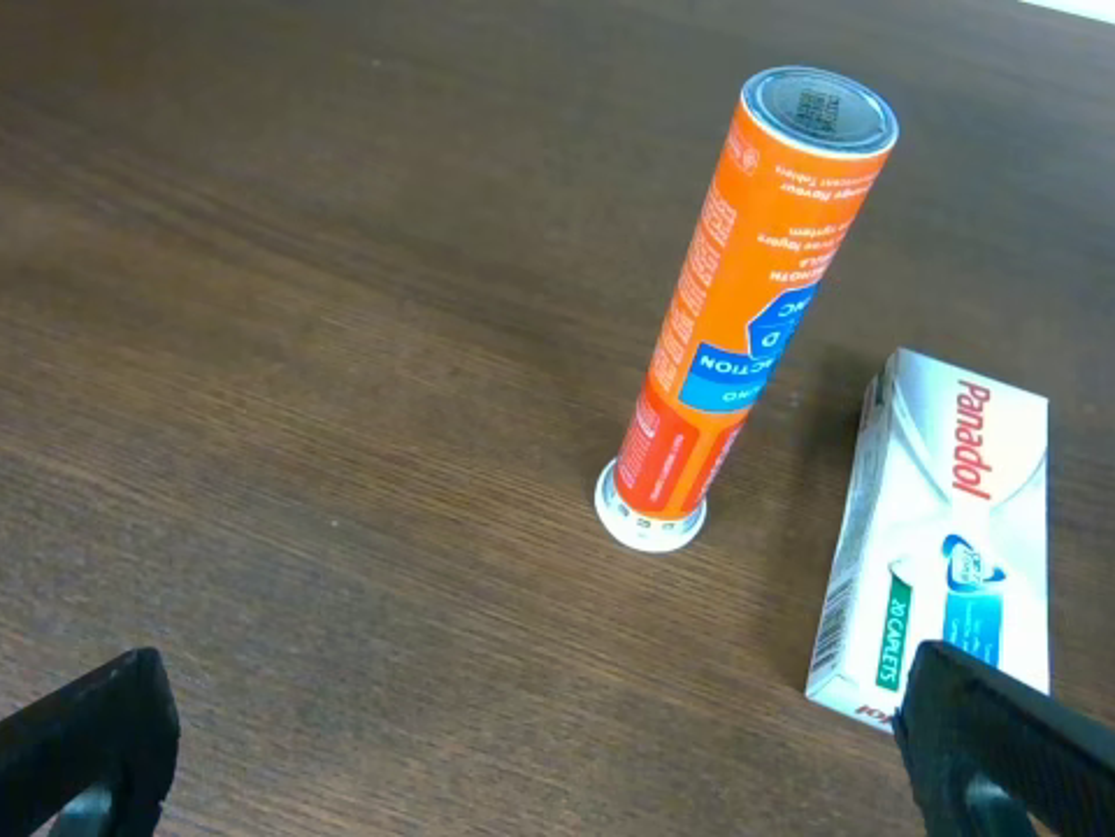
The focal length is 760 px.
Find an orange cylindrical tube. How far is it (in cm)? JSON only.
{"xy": [814, 129], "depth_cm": 13.0}
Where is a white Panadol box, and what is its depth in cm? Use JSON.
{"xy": [939, 561], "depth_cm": 20.7}
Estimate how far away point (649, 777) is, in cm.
19.3
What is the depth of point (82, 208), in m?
0.293
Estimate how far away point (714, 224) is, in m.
0.145
